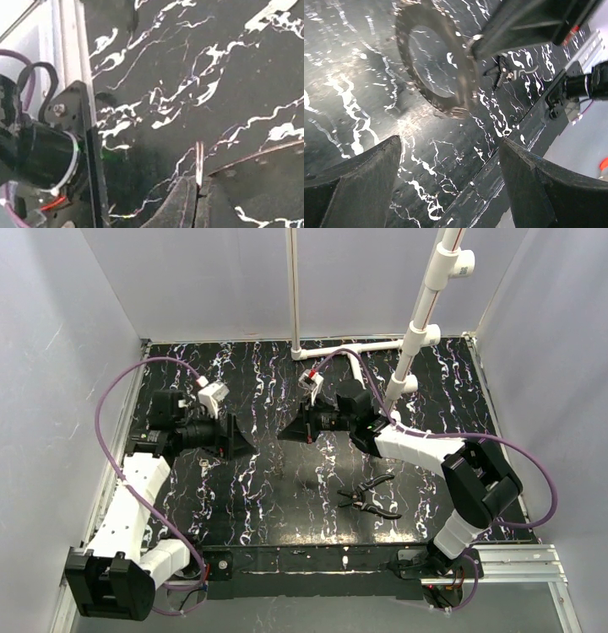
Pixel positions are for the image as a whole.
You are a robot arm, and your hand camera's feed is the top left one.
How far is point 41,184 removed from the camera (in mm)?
474

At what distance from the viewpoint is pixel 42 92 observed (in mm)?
621

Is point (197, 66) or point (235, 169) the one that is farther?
point (197, 66)

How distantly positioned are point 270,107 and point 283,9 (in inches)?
3.40

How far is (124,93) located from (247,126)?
165mm

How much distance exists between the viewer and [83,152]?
1.623 feet

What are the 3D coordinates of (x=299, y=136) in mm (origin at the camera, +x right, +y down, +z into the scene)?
(105, 16, 327)

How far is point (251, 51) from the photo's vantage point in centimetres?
39.0

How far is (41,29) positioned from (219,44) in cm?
34.1

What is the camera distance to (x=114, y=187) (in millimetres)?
452

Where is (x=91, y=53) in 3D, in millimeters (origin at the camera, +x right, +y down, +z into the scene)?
(-68, -69, 571)

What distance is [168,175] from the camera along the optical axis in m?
0.407

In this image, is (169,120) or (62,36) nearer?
(169,120)

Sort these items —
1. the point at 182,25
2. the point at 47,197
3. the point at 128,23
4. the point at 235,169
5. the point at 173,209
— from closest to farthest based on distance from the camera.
the point at 173,209 → the point at 128,23 → the point at 235,169 → the point at 182,25 → the point at 47,197

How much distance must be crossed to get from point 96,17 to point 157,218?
20.03 inches

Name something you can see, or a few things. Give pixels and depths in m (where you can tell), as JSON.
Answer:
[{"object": "key", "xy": [282, 0], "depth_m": 0.386}, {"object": "keyring", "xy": [269, 181]}]

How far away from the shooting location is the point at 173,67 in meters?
0.455

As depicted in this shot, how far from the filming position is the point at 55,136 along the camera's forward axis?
0.475 metres
